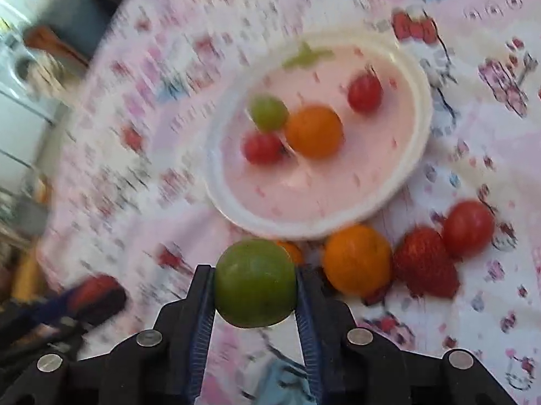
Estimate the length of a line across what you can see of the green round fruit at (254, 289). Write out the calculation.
Actual size ≈ 3.3 cm
Endpoints: (252, 238), (257, 327)
Size in pixels = √((257 - 252)² + (327 - 238)²) = 89 px
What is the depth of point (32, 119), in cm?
227.7
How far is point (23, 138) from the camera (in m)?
2.191
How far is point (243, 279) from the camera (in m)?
0.113
